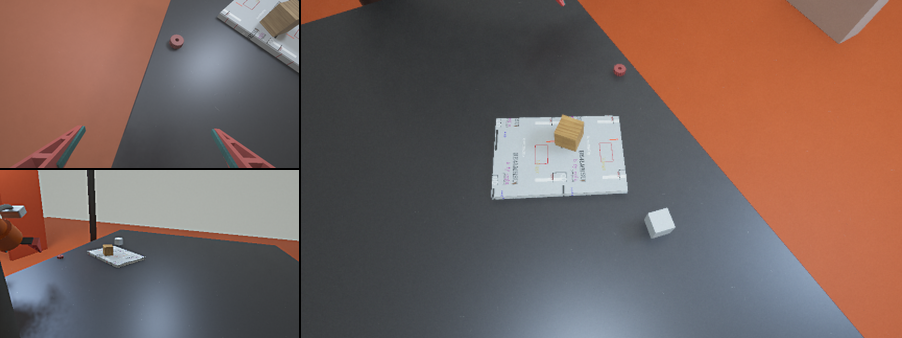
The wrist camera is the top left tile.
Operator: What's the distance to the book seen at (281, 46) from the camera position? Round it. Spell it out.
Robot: twenty-two centimetres
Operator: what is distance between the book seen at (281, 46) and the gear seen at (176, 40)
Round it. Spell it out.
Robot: eighteen centimetres
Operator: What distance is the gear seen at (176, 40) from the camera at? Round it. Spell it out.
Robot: twenty-two centimetres
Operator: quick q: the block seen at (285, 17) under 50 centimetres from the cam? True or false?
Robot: true
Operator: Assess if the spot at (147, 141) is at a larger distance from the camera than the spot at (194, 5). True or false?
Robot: false
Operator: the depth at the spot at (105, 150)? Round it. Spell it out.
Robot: seventy-three centimetres
